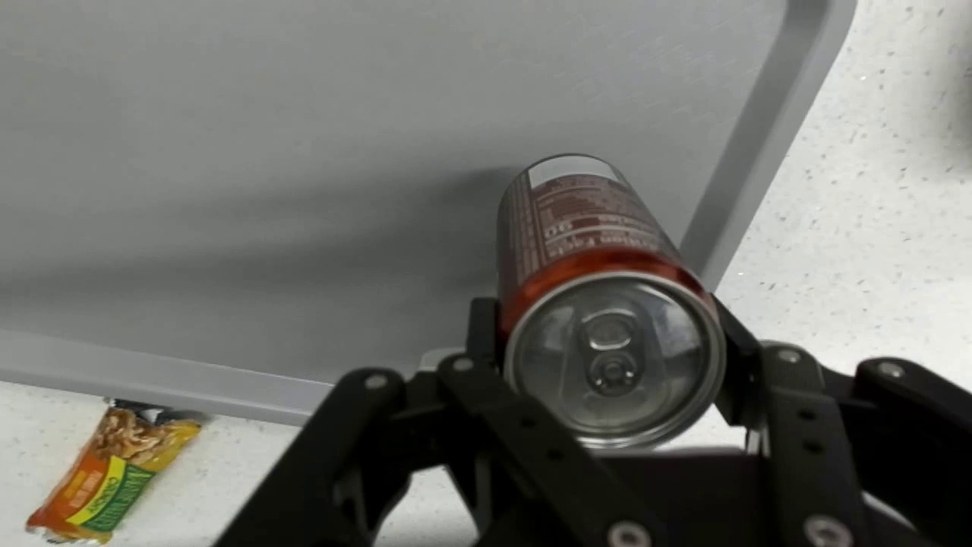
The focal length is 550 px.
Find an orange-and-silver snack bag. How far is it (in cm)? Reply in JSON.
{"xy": [143, 434], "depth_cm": 30.0}
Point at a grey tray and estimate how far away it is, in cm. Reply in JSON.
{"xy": [264, 150], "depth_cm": 24.8}
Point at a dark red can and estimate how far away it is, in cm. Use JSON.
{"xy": [609, 320], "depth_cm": 14.2}
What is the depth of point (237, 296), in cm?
28.3
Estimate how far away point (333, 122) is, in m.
0.243
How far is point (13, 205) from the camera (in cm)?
25.5
